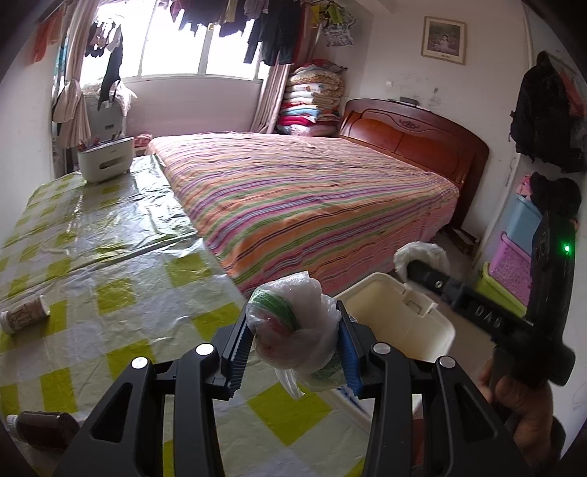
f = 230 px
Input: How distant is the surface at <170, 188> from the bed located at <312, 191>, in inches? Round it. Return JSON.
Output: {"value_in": 15}
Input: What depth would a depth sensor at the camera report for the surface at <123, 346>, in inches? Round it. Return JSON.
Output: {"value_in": 7}
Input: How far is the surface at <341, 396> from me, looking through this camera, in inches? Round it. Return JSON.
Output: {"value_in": 7}
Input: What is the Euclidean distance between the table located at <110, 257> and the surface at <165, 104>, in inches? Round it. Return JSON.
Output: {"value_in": 100}
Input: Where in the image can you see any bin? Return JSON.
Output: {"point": [400, 323]}
